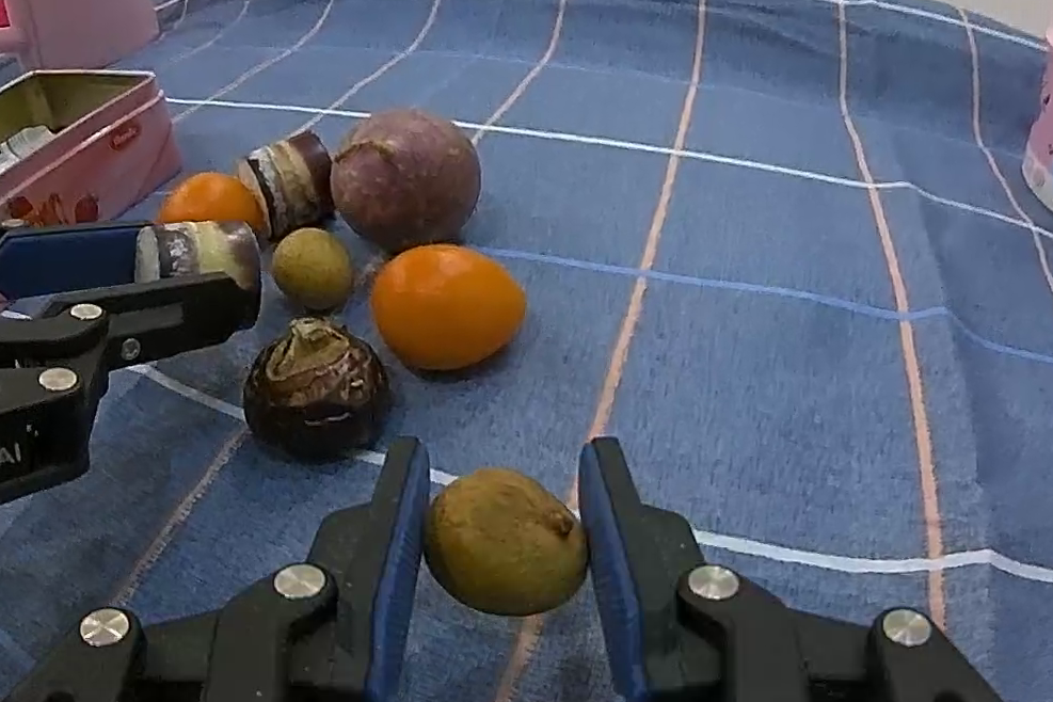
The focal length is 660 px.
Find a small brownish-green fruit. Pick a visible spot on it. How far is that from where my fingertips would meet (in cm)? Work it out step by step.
Where the fingertips would meet: at (504, 467), depth ≈ 12.9 cm
Small brownish-green fruit: at (309, 262), depth ≈ 19.6 cm
Forward = object depth - fingertip depth = 19.6 - 12.9 = 6.7 cm
Right of the fingertips ≈ -5.9 cm
Down from the fingertips ≈ -4.4 cm
Distance = √(forward² + right² + down²) = √(6.7² + (-5.9)² + (-4.4)²) = 10.0 cm
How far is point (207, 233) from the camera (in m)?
0.165
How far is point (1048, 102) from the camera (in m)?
0.241
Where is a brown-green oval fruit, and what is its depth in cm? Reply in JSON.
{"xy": [505, 547], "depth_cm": 9.9}
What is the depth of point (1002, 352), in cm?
17.4
